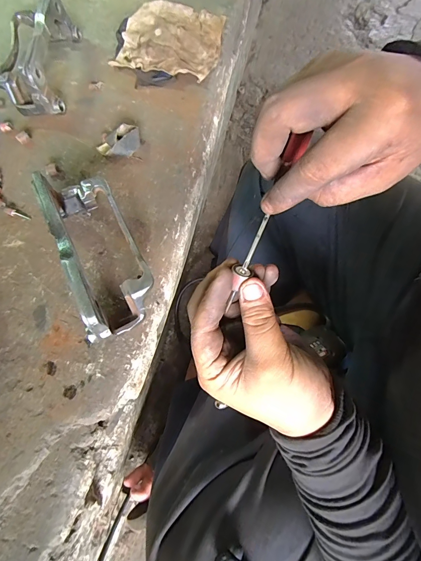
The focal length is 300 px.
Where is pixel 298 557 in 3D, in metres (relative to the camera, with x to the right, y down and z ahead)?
(0.067, 0.214, 0.245)

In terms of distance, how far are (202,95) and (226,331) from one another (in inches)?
15.04

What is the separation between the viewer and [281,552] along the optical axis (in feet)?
0.81

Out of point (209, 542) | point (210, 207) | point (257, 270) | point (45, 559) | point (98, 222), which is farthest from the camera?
point (210, 207)

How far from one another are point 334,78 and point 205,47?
0.42 meters

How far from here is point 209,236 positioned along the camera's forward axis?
2.035 ft

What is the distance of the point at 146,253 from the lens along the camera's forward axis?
1.184ft

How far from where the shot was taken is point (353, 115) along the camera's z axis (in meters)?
0.14

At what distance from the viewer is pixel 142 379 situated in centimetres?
34.5

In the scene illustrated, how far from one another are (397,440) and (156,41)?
57.8 centimetres

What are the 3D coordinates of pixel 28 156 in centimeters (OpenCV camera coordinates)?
(-25.4, -17.3, 41.1)

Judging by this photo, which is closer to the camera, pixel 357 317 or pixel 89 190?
pixel 89 190

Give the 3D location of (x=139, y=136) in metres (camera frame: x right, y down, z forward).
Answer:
(-0.097, -0.195, 0.404)

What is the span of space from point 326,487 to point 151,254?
0.888ft

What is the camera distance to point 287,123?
0.486ft

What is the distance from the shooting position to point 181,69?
1.441 feet

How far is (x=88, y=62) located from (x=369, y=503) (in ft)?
2.08

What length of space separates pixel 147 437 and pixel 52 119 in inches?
20.20

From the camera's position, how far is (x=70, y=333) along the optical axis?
0.33 metres

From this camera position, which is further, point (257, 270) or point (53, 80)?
point (53, 80)

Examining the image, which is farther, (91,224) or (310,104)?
(91,224)

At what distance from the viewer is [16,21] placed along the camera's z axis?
1.454 ft

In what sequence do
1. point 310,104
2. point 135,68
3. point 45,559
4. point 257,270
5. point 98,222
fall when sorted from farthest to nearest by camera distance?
point 135,68 > point 98,222 > point 45,559 > point 257,270 > point 310,104
